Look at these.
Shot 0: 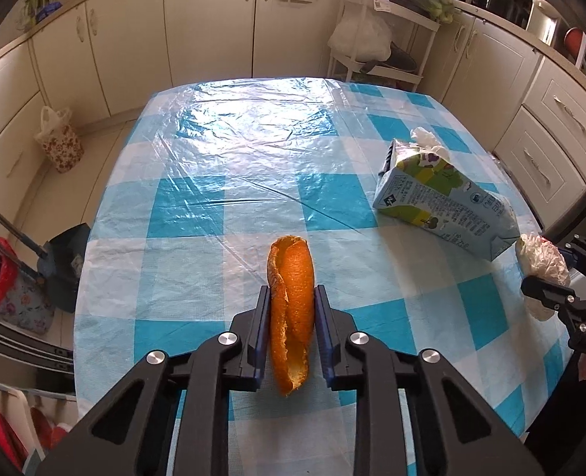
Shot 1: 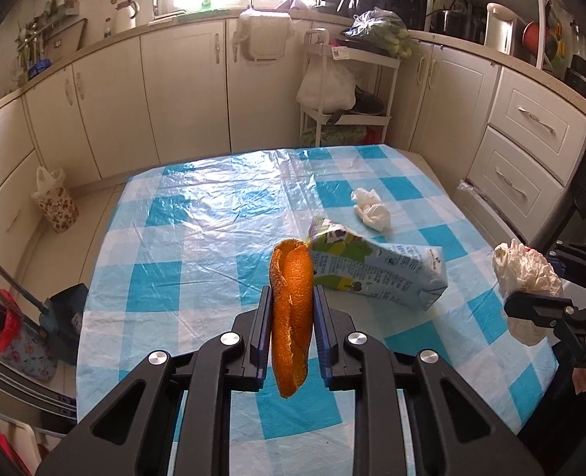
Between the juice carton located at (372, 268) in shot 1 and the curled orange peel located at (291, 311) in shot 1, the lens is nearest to the curled orange peel.
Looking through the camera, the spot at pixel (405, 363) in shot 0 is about 2.7 inches away.
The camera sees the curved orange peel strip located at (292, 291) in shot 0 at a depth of 4.4 inches.
